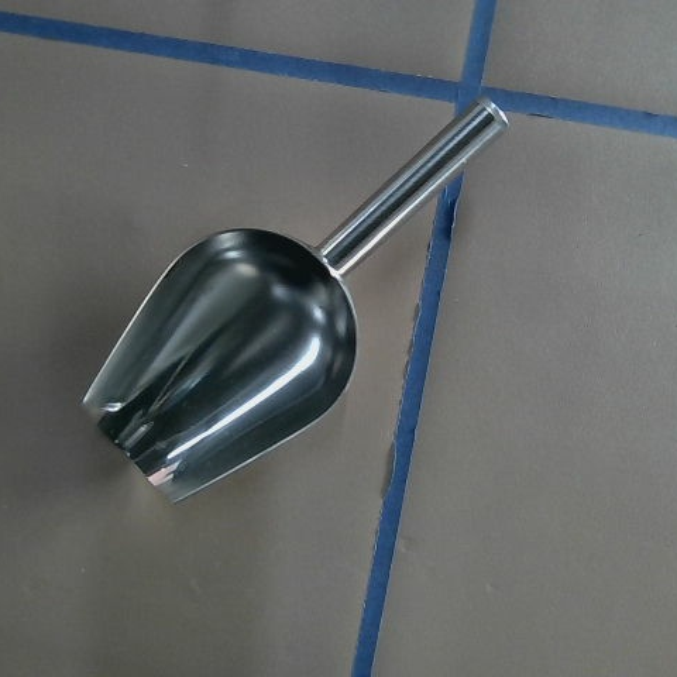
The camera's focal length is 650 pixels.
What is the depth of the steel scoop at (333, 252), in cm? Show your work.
Real size ≈ 23.5 cm
Edges: (130, 456), (486, 100)
Size in the image = √((486 - 130)² + (456 - 100)²) = 503 px
Depth = focal length × real size / size in the image = 650 × 23.5 / 503 = 30.4 cm
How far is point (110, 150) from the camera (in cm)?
33.0
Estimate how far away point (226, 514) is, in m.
0.34
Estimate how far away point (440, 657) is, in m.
0.34
